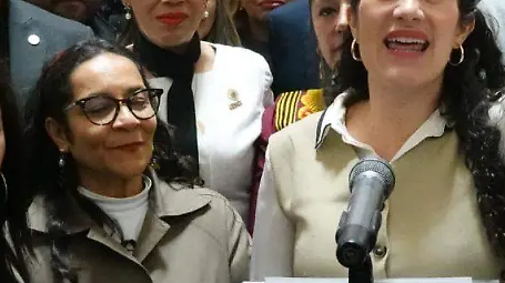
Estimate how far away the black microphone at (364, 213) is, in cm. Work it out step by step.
Edge pixels: (377, 159), (345, 267)
Physical size across the line of sight ≈ 11.5 cm
Size in pixels = sqrt((377 - 345)^2 + (267 - 159)^2) = 113 px
Focal length ≈ 1200 px
Distance = focal length * physical size / size in pixels = 1200 * 11.5 / 113 = 122.1 cm
